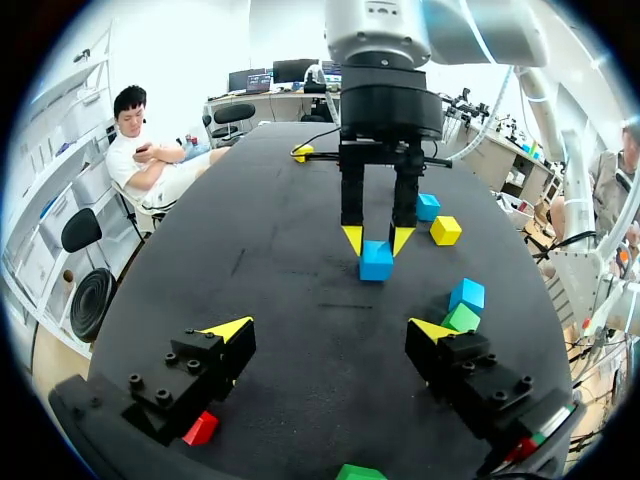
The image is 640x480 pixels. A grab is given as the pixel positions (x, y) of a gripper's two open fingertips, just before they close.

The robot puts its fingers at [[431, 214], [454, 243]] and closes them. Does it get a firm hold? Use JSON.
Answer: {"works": false, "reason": "blocked"}

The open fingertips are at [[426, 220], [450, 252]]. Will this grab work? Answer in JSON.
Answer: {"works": true}

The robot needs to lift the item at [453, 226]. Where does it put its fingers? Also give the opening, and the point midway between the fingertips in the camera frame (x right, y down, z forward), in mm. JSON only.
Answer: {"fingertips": [[424, 242], [462, 234]], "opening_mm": 79, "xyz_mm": [164, -10, 268]}

